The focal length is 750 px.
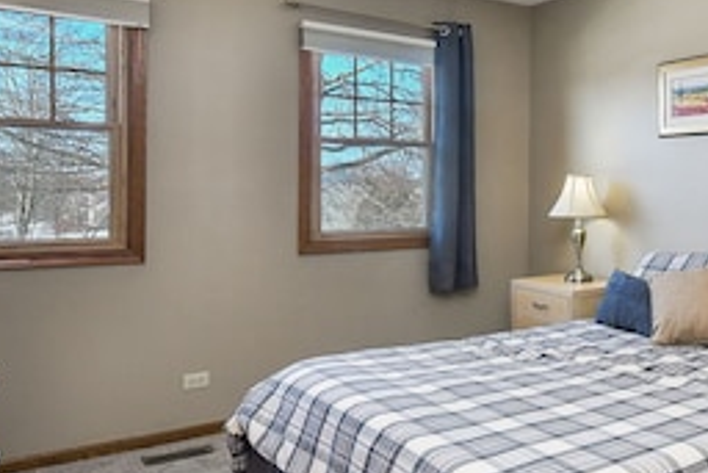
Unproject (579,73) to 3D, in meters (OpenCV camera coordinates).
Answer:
(1.45, -1.05, 4.57)

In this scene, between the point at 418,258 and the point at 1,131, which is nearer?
the point at 1,131

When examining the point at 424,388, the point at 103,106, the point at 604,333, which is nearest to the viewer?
the point at 424,388

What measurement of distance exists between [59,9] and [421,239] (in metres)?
2.23

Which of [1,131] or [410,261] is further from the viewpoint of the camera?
[410,261]

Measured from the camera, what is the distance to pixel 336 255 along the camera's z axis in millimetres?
4531

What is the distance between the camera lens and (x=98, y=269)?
4021mm

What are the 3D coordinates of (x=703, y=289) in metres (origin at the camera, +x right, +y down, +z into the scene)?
(1.56, 0.24, 3.10)

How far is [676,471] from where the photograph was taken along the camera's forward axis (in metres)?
1.83

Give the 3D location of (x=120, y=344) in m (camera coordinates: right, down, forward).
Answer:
(-1.05, 0.51, 4.08)

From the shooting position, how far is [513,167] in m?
5.01

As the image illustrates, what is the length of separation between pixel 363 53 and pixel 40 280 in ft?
6.53

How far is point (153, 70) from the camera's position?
13.3 feet

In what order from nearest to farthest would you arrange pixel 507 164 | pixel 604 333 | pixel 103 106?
pixel 604 333 → pixel 103 106 → pixel 507 164

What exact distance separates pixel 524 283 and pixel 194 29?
7.45 feet

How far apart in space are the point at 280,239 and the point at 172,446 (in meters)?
1.16

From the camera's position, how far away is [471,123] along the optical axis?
15.4 ft

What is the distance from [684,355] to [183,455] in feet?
8.00

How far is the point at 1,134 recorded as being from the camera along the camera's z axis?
393cm

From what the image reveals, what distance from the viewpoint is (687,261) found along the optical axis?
354cm

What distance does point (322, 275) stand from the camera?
4.50m

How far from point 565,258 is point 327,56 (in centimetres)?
195

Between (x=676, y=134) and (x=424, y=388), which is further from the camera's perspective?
(x=676, y=134)
